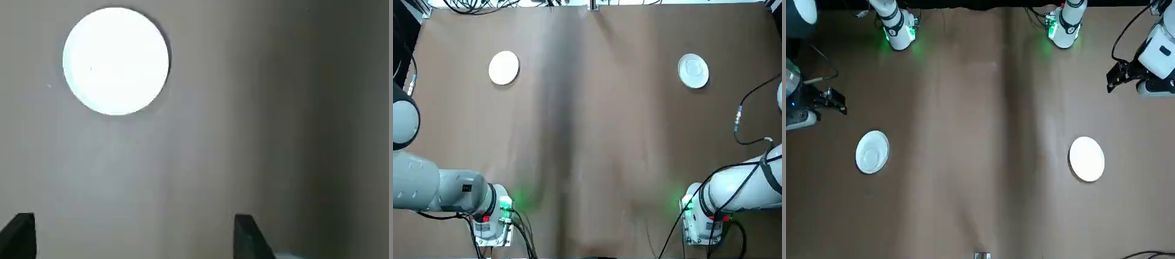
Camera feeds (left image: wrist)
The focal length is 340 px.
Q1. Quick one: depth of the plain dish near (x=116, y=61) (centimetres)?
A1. The depth is 59.1 cm.

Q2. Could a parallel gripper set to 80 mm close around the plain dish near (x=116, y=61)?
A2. no

